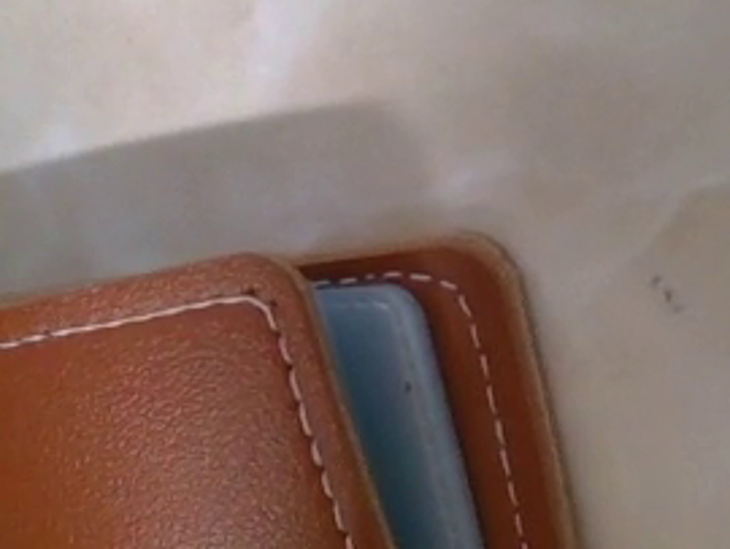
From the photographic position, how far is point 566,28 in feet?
0.26

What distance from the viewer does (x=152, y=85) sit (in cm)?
10.0

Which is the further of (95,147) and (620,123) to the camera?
(95,147)

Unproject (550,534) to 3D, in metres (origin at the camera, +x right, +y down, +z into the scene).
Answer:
(0.016, 0.022, 0.088)

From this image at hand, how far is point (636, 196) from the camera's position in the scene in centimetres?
8.0

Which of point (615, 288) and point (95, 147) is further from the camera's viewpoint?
point (95, 147)

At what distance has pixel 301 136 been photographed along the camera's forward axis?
93mm

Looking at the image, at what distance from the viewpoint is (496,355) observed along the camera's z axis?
86 millimetres

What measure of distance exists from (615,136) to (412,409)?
1.07 inches

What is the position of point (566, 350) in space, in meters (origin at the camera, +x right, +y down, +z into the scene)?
(0.017, 0.006, 0.087)

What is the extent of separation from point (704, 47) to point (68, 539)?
71 mm

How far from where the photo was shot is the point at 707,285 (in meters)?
0.08

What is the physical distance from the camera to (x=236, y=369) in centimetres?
8.6

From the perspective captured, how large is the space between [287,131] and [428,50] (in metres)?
0.02

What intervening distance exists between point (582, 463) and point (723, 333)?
1.7cm

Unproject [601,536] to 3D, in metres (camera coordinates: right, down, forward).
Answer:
(0.020, 0.023, 0.091)

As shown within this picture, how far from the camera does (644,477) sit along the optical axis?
87 mm

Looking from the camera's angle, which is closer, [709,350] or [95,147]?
[709,350]

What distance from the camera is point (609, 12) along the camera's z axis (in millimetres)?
77
